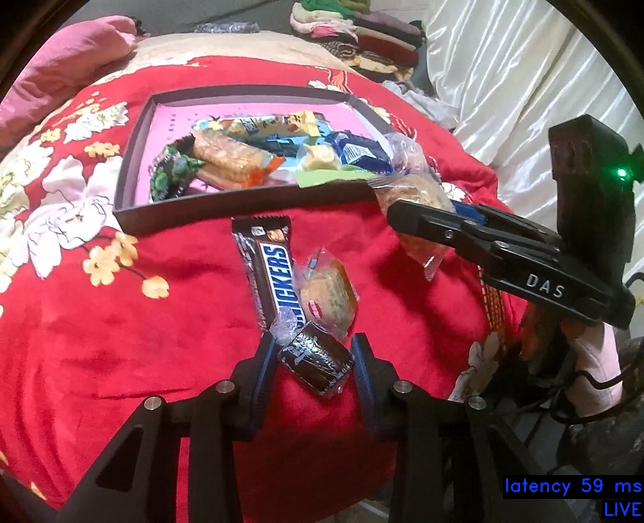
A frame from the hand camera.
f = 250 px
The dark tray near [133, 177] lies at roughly 155 mm from the camera.
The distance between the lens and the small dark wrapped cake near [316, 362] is 105 mm.
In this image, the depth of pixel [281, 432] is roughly 116 mm.
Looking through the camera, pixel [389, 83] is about 1197 mm away.
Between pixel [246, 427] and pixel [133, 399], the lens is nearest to pixel [246, 427].
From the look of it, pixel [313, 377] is 104 mm from the camera.
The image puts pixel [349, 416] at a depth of 131 mm.
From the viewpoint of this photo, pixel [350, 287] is 155 mm away.
